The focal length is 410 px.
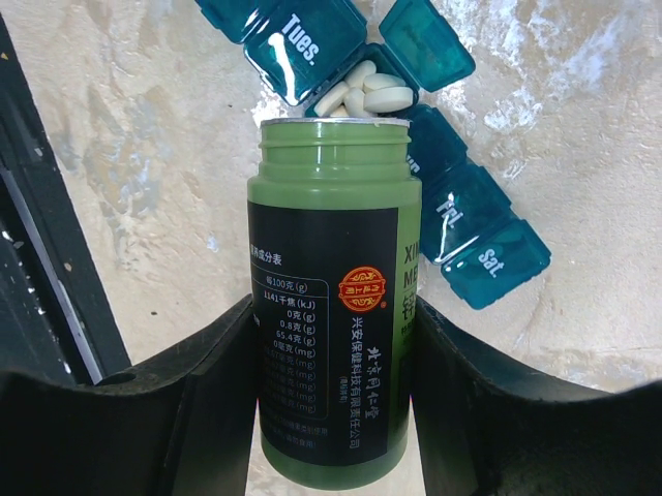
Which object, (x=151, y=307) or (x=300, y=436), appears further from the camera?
(x=151, y=307)

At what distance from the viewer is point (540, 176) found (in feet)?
0.572

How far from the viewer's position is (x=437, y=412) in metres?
0.102

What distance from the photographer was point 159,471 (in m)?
0.064

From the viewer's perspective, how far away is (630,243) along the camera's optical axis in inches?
7.20

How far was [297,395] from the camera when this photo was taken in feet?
0.355

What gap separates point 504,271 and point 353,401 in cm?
9.5

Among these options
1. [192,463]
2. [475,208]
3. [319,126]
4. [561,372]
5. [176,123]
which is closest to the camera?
[192,463]

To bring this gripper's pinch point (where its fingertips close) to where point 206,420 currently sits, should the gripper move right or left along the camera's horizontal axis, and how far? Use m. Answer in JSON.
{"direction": "left", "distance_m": 0.024}

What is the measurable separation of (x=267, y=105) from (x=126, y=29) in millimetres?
65

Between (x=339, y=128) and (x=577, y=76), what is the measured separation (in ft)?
0.391

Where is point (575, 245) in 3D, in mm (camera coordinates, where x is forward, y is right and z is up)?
(186, 109, 4)

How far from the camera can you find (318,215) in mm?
96

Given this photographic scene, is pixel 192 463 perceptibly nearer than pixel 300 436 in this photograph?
Yes

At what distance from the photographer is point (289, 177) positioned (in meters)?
0.099

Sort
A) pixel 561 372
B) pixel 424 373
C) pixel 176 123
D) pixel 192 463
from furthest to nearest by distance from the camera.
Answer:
pixel 561 372
pixel 176 123
pixel 424 373
pixel 192 463

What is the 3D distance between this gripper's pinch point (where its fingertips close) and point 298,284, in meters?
0.050

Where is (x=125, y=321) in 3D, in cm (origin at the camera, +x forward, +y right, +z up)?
(23.6, -12.4, -3.9)

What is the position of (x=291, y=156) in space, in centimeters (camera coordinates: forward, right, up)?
(9.8, -1.2, 2.4)

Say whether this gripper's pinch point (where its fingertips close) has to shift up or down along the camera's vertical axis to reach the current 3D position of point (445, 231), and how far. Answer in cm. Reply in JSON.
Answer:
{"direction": "up", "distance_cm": 2.7}

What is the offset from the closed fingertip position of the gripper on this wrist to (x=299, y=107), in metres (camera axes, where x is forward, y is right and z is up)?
(0.024, -0.016, 0.080)

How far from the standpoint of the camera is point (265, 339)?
11.3cm

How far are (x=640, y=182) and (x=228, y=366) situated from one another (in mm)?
181

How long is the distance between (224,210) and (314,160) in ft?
0.372

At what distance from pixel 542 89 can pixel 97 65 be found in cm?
18.7

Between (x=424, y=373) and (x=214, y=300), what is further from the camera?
(x=214, y=300)

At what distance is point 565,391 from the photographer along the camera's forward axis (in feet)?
0.217
